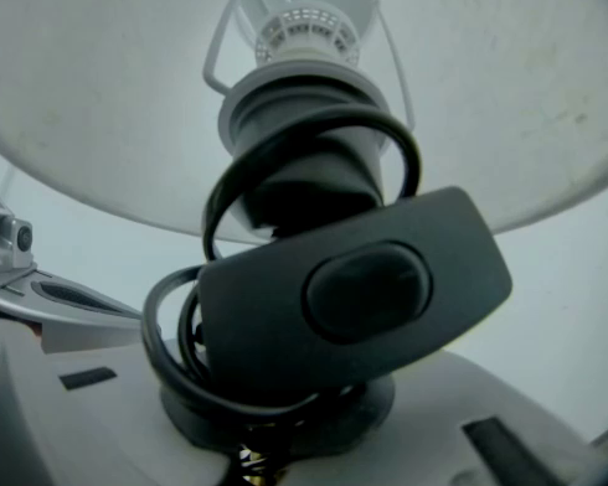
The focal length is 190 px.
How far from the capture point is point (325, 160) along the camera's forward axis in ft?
0.312

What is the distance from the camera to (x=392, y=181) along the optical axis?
754 millimetres

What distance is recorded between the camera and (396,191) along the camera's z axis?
2.451 ft

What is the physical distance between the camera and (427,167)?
0.689 metres
